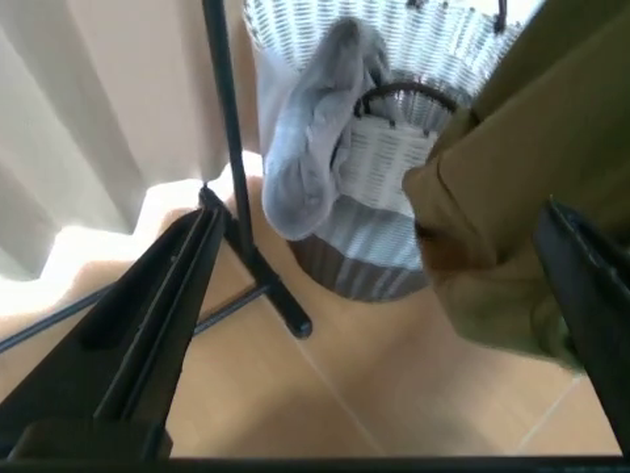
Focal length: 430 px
| camera depth of the point at (x=369, y=209) (inches) | 22.4 |
| viewer distance to the point at (x=306, y=423) (inches) | 28.4 |
| the point at (x=277, y=175) range from camera (inches) | 18.5 |
| viewer distance to the point at (x=92, y=208) (inches) | 30.3 |
| deeper object, the point at (x=335, y=134) vs the point at (x=24, y=19) | point at (x=24, y=19) |
| direct distance the point at (x=369, y=209)–the point at (x=24, y=19) (inches) | 18.5 |
| depth reading for the point at (x=368, y=243) (inches) | 25.2 |
